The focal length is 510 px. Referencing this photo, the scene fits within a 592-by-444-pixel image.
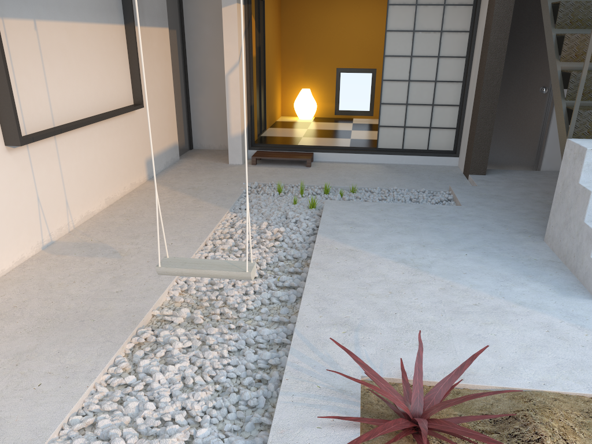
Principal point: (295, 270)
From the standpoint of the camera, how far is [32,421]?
2009 mm

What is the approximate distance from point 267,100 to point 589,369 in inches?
244

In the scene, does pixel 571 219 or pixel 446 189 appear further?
pixel 446 189

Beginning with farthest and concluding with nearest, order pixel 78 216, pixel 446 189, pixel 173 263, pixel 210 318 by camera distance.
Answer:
pixel 446 189 > pixel 78 216 > pixel 210 318 > pixel 173 263

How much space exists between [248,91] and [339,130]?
76.8 inches

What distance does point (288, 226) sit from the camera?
414 centimetres

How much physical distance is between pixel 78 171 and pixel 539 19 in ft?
15.4

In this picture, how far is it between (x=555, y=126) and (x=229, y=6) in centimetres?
370

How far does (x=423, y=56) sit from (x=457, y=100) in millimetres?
637

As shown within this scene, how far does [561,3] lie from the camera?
12.2 feet

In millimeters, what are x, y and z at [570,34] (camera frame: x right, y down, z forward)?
(1931, -1656, 3593)

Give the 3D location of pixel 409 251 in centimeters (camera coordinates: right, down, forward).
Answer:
(77, -13, 350)

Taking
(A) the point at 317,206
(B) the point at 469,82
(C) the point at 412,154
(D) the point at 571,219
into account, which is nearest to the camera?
(D) the point at 571,219

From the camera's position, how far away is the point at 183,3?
20.2 ft

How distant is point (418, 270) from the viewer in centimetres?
321

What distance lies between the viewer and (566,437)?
5.96 feet

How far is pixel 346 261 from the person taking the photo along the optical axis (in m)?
3.32

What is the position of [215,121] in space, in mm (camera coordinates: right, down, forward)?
(-1052, -1958, 6703)

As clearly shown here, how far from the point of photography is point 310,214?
14.6 ft

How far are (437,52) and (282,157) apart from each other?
2094 mm

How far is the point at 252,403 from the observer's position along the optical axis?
215cm

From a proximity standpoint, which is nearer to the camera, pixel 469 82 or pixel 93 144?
pixel 93 144

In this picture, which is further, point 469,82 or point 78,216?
point 469,82
